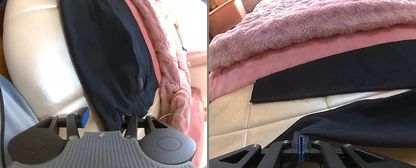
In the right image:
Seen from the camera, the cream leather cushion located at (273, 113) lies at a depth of 12.9 inches.
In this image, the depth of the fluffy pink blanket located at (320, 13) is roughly 16.5 inches.
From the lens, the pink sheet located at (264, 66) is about 17.6 inches away.
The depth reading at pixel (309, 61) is 16.6 inches.
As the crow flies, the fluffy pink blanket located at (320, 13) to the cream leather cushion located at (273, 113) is 13.3 inches.
